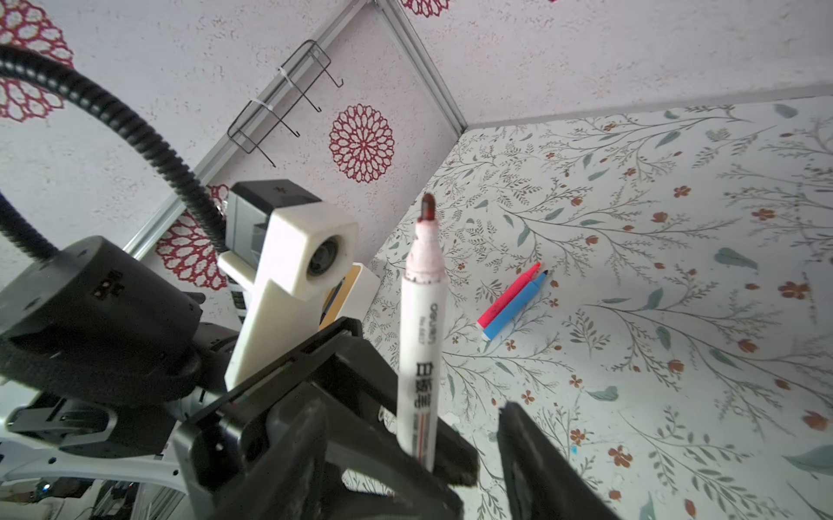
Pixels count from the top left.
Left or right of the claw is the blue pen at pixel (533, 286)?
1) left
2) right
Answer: 2)
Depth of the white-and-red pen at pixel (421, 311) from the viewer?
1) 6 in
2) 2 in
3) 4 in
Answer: 3)
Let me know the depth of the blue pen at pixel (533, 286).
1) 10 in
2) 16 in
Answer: 2)
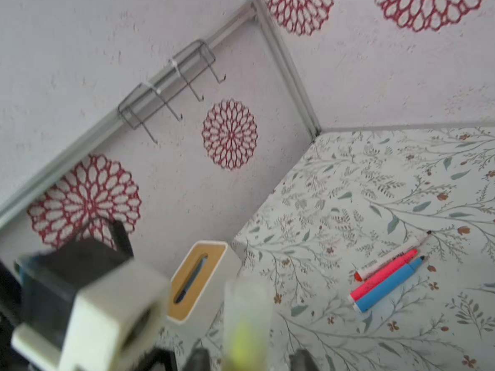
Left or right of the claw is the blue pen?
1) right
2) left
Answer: 1)
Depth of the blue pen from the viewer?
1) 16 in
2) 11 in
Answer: 1)
